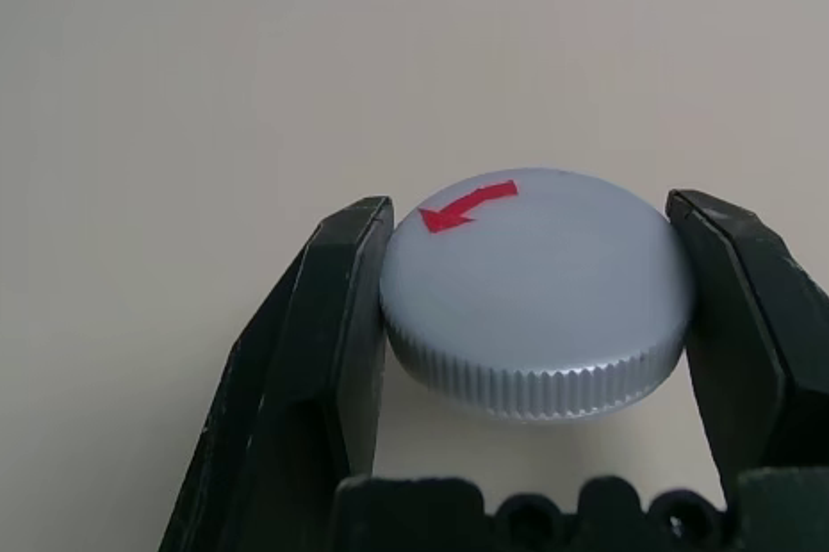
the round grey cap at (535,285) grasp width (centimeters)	5
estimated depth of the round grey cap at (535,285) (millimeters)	108
